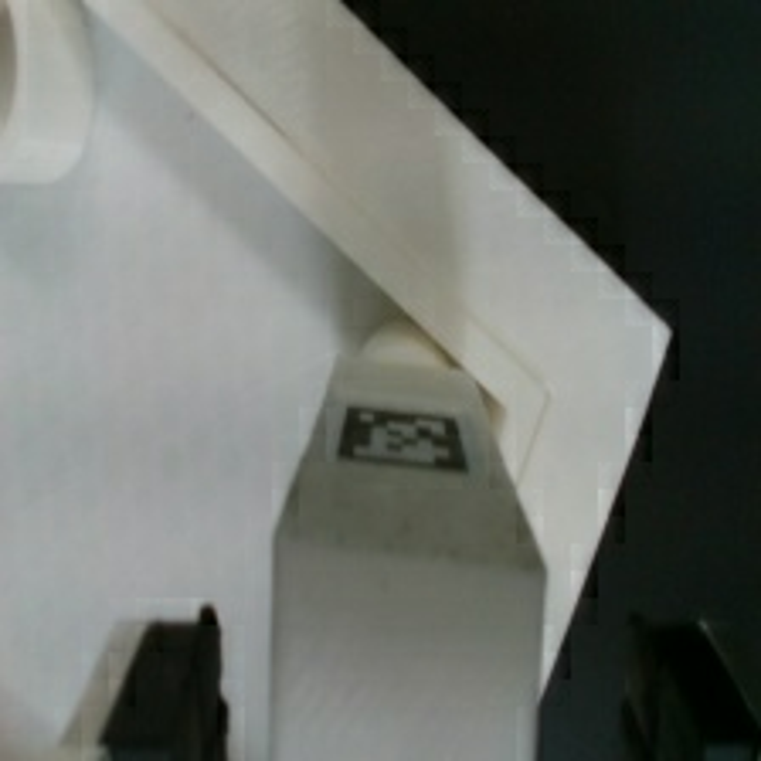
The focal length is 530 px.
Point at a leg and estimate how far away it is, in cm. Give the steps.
Location: (409, 562)
Opposite edges: (280, 540), (531, 540)
Size in pixels = 531 − 280 = 251 px
Real size ≈ 3.0 cm
Distance from the camera = focal length × real size ÷ size in pixels = 530 × 3.0 ÷ 251 = 6.3 cm
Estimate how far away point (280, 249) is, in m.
0.149
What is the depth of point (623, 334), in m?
0.123
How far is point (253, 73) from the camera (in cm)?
12.0
